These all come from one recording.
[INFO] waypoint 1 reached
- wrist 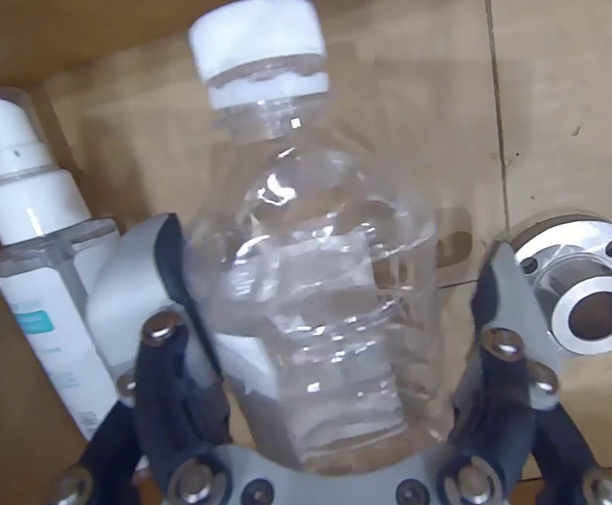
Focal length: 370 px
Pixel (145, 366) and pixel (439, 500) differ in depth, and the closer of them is pixel (439, 500).
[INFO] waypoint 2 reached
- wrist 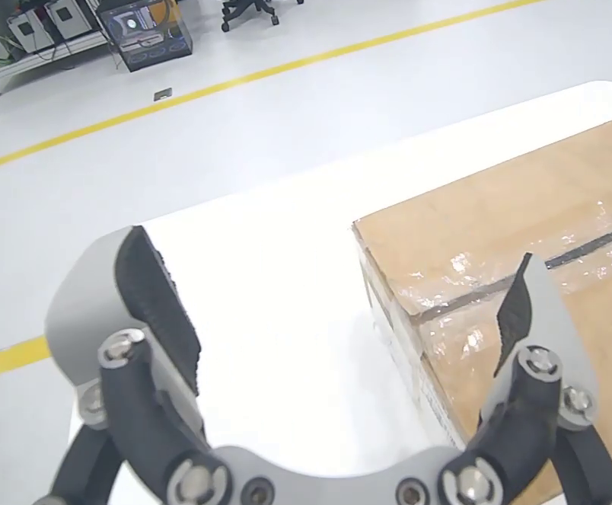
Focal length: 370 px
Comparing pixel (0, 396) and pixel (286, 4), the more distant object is pixel (286, 4).
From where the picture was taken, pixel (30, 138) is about 2.326 m away.
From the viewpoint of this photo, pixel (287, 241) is 0.561 m away.
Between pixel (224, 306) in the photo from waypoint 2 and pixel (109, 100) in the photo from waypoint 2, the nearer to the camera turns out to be pixel (224, 306) in the photo from waypoint 2.
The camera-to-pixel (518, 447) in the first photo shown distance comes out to 0.065 m.
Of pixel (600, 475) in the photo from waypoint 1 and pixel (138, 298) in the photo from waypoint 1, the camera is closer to pixel (600, 475) in the photo from waypoint 1.
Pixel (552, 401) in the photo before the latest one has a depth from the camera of 0.074 m.
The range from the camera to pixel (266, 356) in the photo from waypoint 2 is 0.457 m.
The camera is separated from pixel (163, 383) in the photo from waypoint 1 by 0.078 m.
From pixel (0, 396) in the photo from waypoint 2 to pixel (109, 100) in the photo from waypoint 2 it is 1.904 m.
